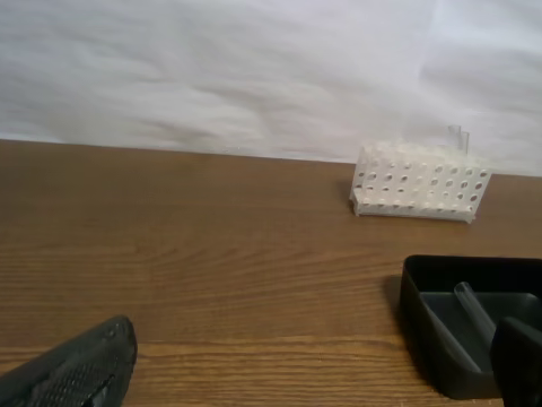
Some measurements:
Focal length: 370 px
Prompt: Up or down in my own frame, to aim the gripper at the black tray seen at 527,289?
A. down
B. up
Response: A. down

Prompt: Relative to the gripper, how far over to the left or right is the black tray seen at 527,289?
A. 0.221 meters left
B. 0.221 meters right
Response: B. 0.221 meters right

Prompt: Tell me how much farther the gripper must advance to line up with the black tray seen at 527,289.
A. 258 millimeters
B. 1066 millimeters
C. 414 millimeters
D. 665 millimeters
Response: A. 258 millimeters

